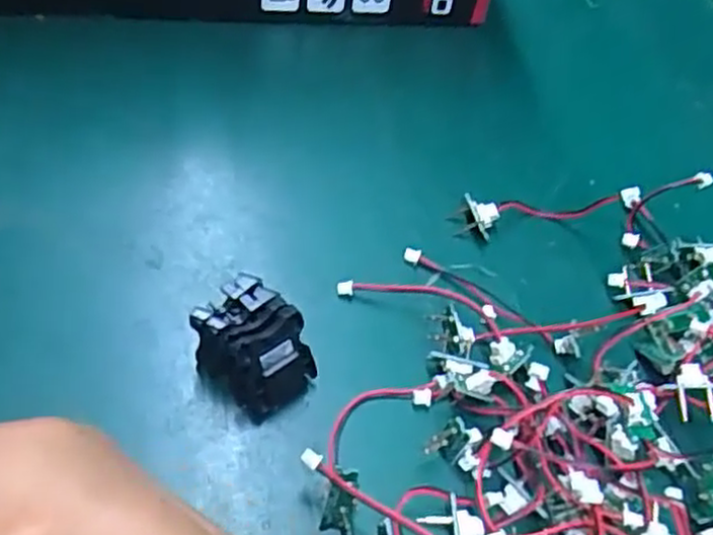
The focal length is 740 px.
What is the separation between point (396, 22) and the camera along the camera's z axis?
1.026 feet

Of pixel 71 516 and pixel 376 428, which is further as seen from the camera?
pixel 376 428

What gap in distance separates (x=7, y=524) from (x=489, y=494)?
0.414 feet

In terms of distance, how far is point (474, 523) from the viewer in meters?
0.183

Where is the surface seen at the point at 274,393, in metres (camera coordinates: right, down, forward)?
(-0.022, 0.034, 0.196)

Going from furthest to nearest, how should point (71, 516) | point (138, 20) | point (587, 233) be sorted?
1. point (138, 20)
2. point (587, 233)
3. point (71, 516)

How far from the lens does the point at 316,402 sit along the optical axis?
0.206m

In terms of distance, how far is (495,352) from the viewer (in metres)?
0.212

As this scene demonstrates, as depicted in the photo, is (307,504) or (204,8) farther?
(204,8)

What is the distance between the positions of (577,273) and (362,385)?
3.29 inches

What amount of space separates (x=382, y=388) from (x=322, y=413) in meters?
0.019

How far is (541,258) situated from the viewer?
24.5 centimetres

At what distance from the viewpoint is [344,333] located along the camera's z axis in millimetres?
220

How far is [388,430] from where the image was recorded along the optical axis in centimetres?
20.5

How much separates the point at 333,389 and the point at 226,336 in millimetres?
36

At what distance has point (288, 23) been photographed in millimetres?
309

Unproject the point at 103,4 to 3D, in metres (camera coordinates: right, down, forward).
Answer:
(-0.100, -0.105, 0.289)

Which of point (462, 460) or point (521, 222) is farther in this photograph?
point (521, 222)

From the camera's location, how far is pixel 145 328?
21.6 centimetres

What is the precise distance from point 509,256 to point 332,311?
6.3 cm

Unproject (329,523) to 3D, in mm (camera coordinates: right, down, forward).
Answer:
(-7, 63, 184)

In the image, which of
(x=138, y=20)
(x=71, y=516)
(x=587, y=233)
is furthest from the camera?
(x=138, y=20)
